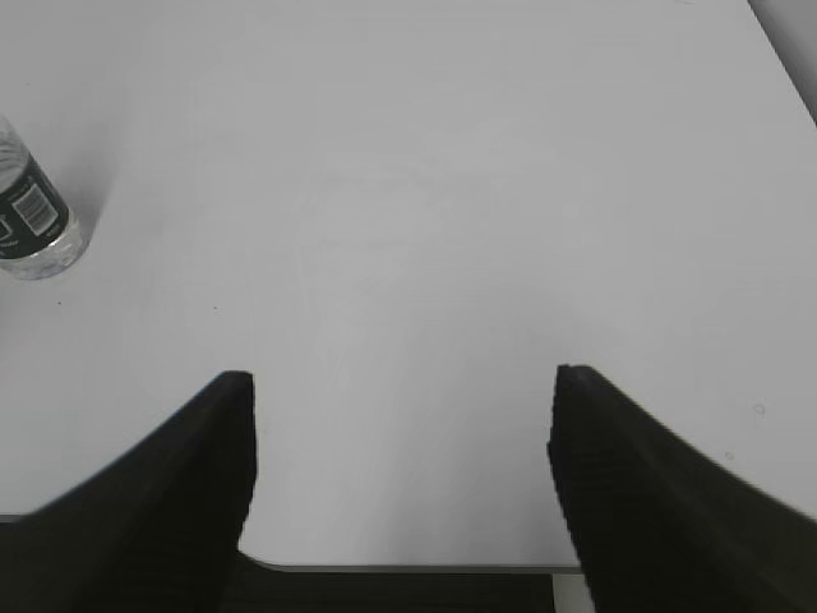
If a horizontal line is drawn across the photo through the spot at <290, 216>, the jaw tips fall below it.
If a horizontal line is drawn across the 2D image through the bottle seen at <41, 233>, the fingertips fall below it.
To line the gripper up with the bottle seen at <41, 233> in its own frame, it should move 23cm to the left and 6cm down.
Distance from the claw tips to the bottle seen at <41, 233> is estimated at 37cm.
